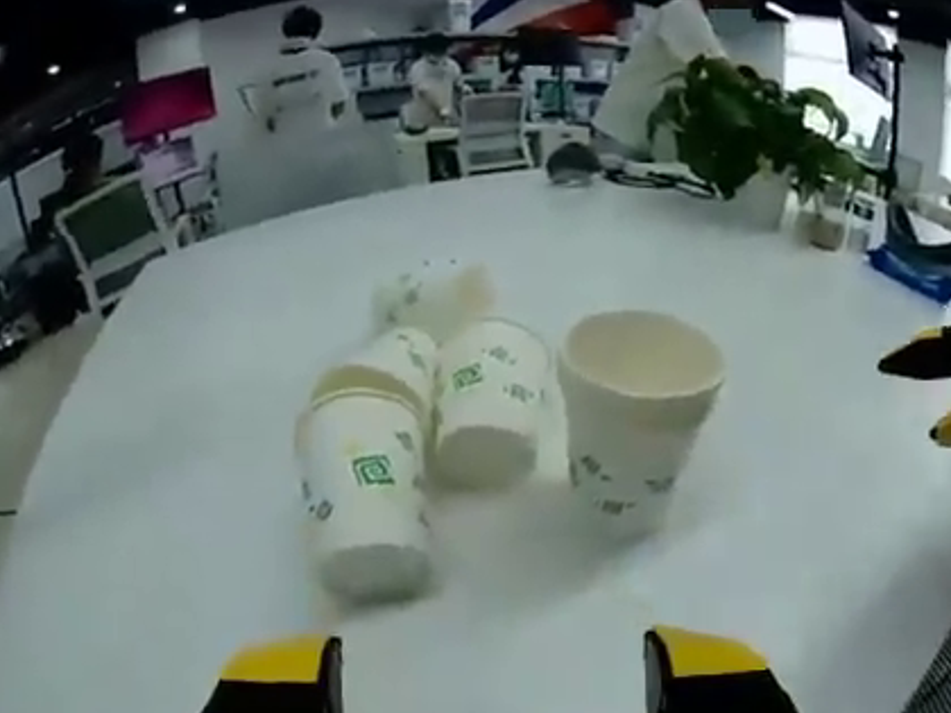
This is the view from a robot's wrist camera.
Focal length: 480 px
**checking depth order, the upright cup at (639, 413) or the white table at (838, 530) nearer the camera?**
the upright cup

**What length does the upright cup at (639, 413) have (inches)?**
roughly 4.4 inches

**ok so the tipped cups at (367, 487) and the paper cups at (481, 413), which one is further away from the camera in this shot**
the paper cups

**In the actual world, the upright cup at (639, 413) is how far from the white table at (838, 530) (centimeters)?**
roughly 16.9 centimeters

